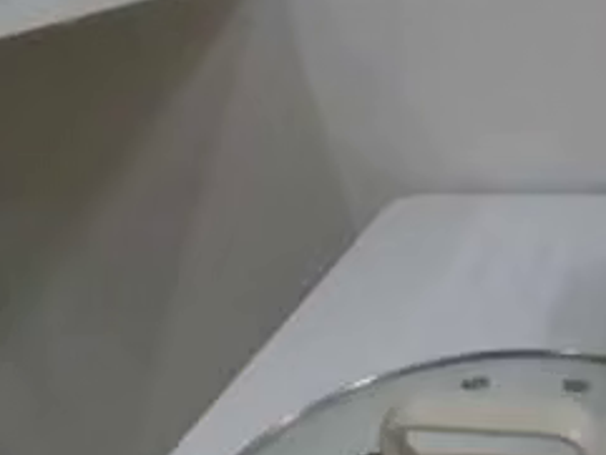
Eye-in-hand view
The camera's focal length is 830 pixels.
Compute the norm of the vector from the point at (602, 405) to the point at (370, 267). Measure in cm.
24.3 cm.
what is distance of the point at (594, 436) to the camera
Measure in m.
0.288 m.
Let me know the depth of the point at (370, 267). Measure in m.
0.603 m.
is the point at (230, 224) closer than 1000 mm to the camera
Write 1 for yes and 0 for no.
1
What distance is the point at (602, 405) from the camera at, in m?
0.389 m.
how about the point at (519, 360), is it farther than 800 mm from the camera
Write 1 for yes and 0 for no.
0
